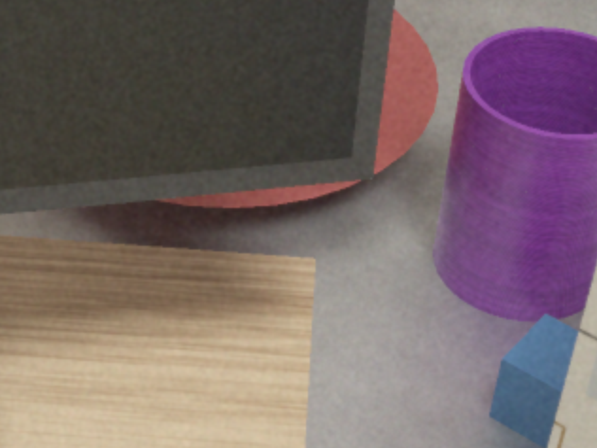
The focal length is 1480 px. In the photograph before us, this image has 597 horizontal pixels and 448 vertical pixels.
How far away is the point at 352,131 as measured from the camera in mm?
512

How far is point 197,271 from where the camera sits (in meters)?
0.668

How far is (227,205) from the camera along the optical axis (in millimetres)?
671

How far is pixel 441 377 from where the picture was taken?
2.067 ft

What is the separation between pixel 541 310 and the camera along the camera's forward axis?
2.149 ft

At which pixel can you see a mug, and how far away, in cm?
(533, 180), 60.9 cm

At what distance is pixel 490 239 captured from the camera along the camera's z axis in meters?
0.637

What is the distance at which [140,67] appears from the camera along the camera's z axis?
476mm
